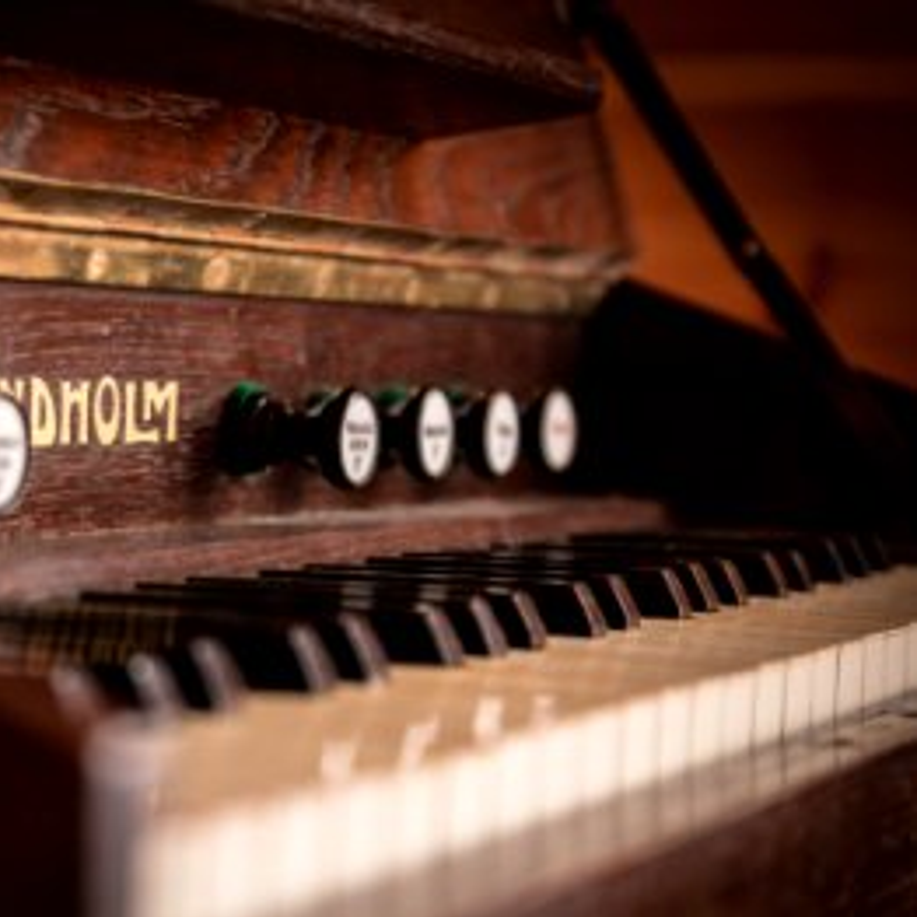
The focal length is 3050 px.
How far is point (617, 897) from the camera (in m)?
0.59
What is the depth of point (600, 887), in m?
0.58
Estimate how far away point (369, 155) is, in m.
0.87
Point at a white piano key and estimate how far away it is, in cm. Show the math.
Pixel: (673, 729)
Opposite edges: (670, 778), (677, 687)
Size in the image = √((677 - 670)² + (778 - 687)²) = 91 px
Real size ≈ 1.9 cm
Depth = focal length × real size / size in the image = 3050 × 1.9 / 91 = 63.7 cm
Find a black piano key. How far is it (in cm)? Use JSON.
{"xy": [169, 642], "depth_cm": 61.6}
